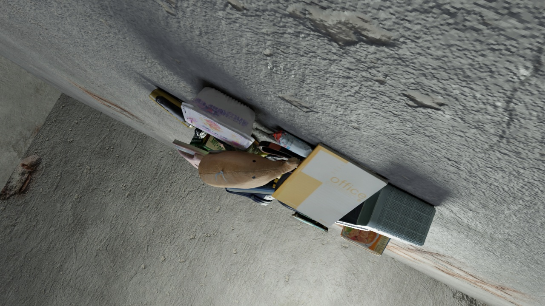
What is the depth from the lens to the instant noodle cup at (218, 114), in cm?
72.8
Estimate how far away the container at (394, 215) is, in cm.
74.6
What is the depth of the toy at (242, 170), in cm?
79.2
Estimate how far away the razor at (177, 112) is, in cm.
94.5
